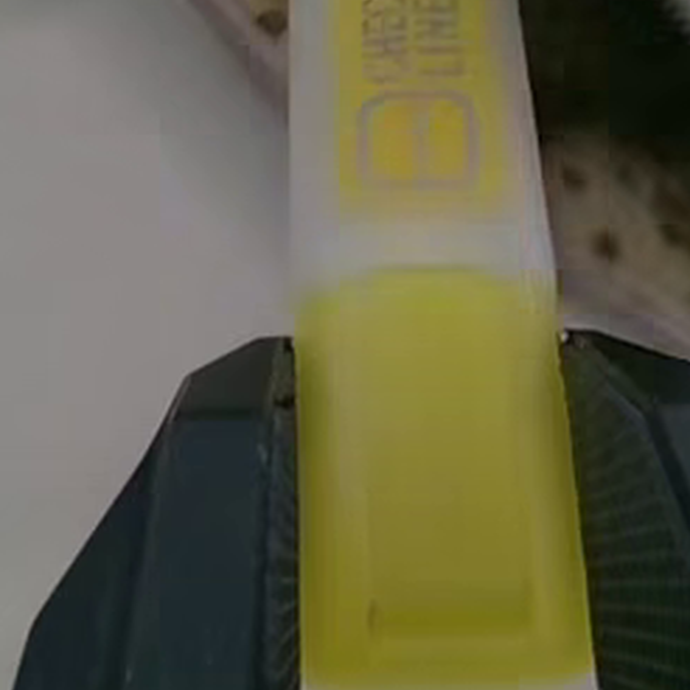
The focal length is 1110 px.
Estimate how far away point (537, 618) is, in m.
0.085
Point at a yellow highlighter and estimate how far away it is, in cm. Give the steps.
Location: (424, 239)
Edges: (291, 225), (544, 215)
Size in pixels = √((544 - 291)² + (225 - 215)²) = 253 px
True size ≈ 2.3 cm
Distance = focal length × true size / size in pixels = 1110 × 2.3 / 253 = 10.1 cm
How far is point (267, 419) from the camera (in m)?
0.077
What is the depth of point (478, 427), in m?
0.092
